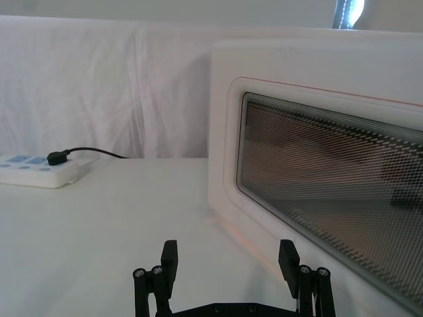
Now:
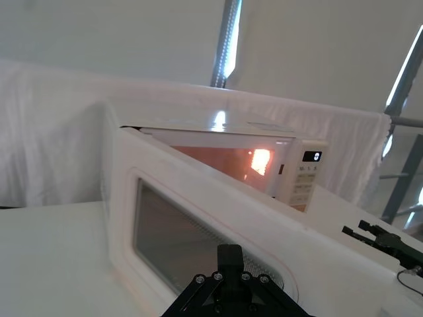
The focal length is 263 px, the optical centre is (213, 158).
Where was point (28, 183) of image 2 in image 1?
[145, 138]
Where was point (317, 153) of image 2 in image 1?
out of view
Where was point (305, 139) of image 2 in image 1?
out of view
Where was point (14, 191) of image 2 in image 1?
[135, 146]
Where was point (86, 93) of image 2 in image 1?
[193, 44]
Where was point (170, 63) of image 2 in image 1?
[281, 16]
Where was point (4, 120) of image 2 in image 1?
[126, 77]
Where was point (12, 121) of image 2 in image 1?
[131, 77]
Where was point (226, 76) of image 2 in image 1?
[351, 23]
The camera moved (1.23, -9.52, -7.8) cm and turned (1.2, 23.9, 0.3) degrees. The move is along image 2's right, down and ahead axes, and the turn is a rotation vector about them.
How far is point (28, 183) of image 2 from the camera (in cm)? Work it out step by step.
Match in image 1: (145, 138)
Lens distortion: small
With the camera's turn undone = (145, 138) rotated by (-1.2, -23.9, -0.3) degrees = (5, 140)
Shift in y = 140 - 183 = -43 px
Pixels from centre = 140 - 158 = -18 px
Depth = (focal length * move down - pixels from centre * move ahead) / shift = (263 * (-9.52) - (-18) * (-7.8)) / (-43) = (-2503.76 - 140.4) / (-43) = -2644.16 / (-43) = 61.5 cm
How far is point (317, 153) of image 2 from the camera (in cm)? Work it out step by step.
Match in image 1: out of view, so can't triangulate
Depth: about 55.7 cm
